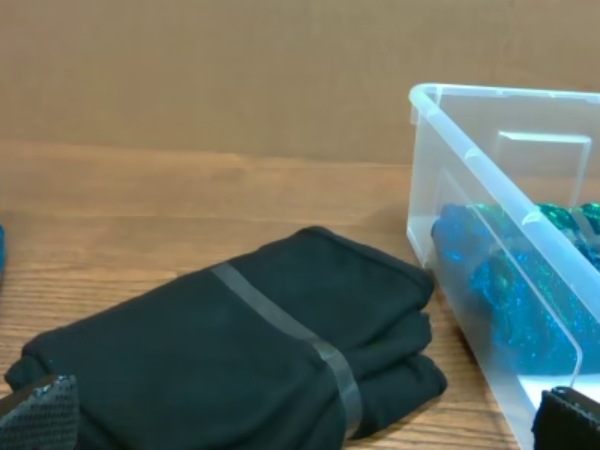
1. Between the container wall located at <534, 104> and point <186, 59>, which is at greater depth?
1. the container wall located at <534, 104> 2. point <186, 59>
2
